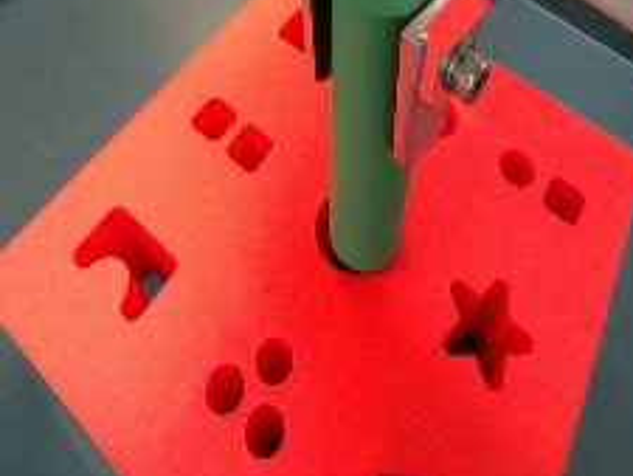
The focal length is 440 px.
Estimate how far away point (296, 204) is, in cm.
20.8
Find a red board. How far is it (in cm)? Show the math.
Pixel: (268, 390)
Opposite edges: (70, 186), (581, 408)
Apparent size = sqrt((581 - 70)^2 + (408 - 186)^2) = 557 px
Actual size: about 23.6 cm
Depth = focal length * actual size / apparent size = 440 * 23.6 / 557 = 18.6 cm
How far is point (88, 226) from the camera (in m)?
0.198
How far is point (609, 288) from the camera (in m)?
0.195
